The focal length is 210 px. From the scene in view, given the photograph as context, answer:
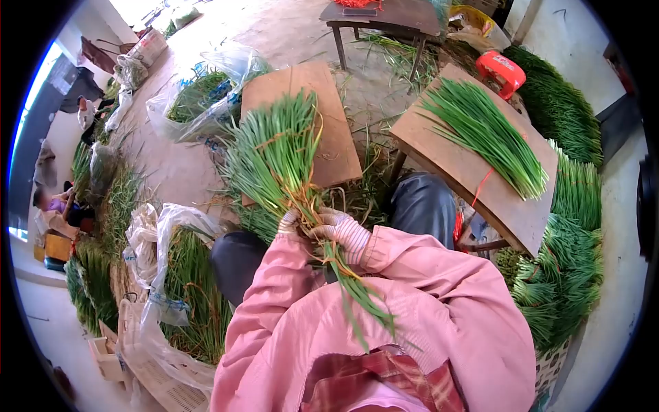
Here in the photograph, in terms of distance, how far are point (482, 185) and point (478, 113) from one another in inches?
8.65

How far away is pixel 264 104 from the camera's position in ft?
2.04

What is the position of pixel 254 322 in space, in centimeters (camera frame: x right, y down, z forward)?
(-13.4, 19.7, 30.9)

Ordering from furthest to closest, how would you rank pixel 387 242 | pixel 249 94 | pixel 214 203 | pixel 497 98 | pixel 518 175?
pixel 214 203, pixel 249 94, pixel 497 98, pixel 518 175, pixel 387 242

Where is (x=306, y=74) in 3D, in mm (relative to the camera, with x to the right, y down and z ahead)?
(-101, -523, 697)

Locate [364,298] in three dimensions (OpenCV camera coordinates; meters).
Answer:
(0.048, 0.132, 0.291)

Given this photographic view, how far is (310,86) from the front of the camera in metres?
0.66

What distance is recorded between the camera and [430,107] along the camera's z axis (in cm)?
52.8

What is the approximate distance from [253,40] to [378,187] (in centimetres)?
185.1

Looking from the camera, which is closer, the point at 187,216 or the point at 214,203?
the point at 187,216

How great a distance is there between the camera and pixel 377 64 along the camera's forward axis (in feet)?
3.73

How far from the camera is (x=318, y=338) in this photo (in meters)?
0.19

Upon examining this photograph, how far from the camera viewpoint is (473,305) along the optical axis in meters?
0.22

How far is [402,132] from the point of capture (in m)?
0.52

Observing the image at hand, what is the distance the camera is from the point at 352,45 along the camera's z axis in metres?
1.20

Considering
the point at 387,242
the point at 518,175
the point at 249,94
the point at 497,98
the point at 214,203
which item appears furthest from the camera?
the point at 214,203

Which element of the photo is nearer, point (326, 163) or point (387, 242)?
point (387, 242)

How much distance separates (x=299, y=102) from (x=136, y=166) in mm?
1801

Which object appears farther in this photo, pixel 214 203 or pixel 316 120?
pixel 214 203

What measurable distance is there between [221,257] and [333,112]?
0.52 metres

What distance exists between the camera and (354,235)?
389 mm

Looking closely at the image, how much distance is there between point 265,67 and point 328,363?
1.00m

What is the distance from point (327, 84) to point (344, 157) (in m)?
0.31
